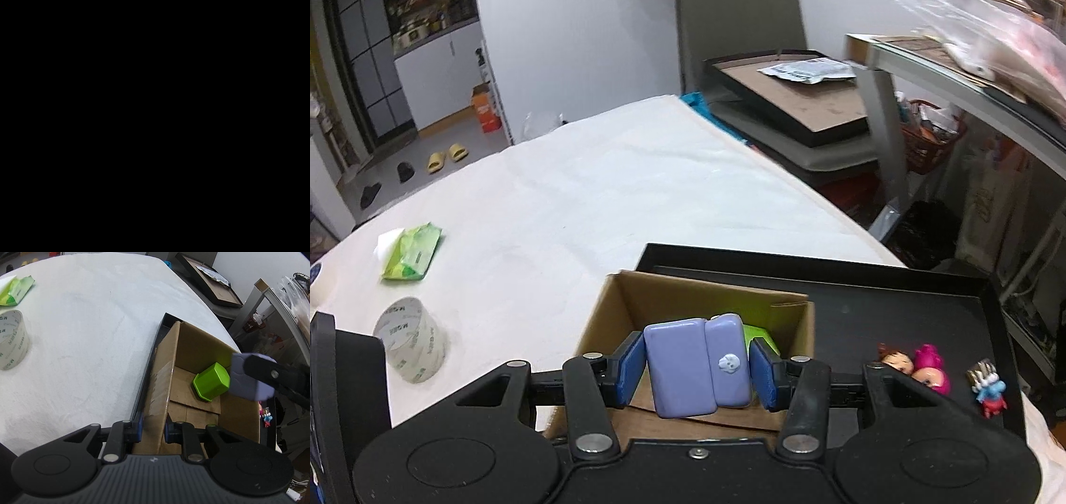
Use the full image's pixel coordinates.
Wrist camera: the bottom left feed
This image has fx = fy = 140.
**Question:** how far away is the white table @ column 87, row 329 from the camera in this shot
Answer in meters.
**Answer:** about 0.224 m

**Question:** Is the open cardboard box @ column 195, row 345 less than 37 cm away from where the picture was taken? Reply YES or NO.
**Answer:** YES

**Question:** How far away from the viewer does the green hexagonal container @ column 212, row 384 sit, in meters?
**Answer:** about 0.218 m

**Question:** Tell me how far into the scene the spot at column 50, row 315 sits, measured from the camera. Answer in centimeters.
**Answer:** about 20.5 cm

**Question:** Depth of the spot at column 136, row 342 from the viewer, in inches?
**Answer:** about 9.9 in

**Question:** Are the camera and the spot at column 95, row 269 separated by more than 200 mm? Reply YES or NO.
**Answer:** YES

